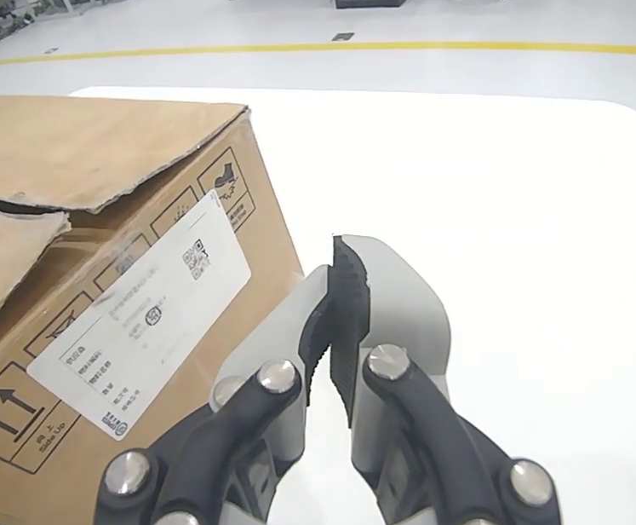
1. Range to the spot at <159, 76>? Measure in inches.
101.4 in
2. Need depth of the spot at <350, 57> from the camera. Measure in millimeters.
2238 mm
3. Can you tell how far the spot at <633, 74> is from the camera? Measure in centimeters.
163.9 cm
